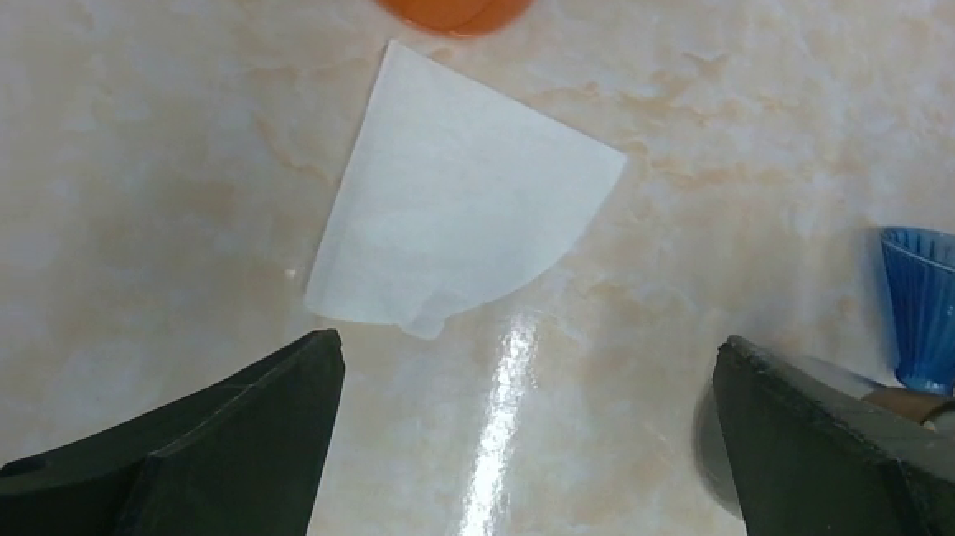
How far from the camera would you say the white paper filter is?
27.6 centimeters
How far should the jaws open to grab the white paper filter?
9.5 centimeters
